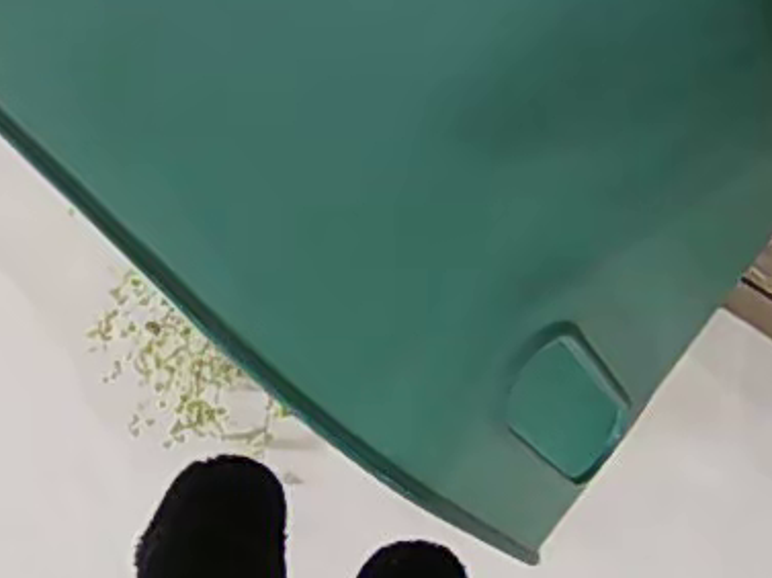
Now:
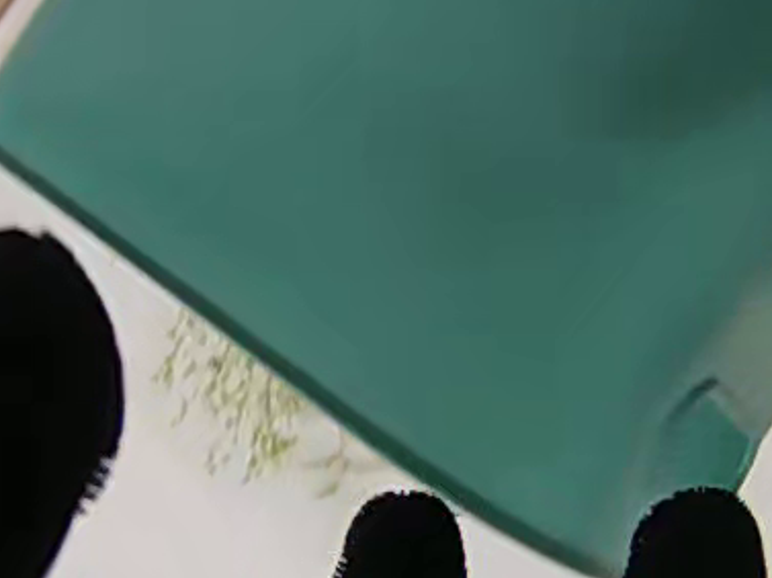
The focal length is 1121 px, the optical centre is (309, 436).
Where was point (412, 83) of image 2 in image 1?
out of view
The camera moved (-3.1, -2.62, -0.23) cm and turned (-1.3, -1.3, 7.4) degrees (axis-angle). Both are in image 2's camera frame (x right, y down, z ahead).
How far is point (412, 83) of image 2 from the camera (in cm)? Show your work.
Same point in image 1: out of view, so can't triangulate
Depth ≈ 25.8 cm
